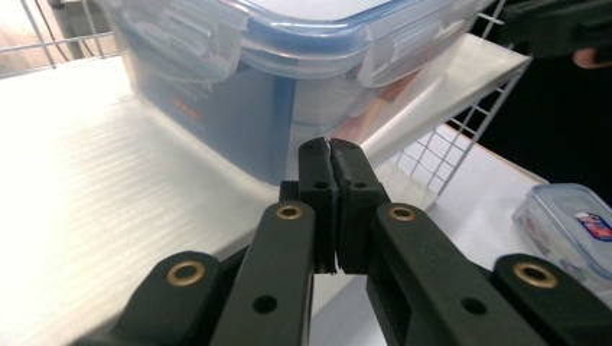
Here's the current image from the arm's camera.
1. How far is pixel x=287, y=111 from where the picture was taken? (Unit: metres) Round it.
It's 0.12 m away.
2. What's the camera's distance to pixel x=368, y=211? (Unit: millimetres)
It's 85 mm away.
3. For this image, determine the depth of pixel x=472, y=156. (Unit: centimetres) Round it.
The depth is 49 cm.
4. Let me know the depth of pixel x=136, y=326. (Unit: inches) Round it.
Depth: 2 in.
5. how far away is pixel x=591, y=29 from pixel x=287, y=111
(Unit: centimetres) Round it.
Straight line: 18 cm.
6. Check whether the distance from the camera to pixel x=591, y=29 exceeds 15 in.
No
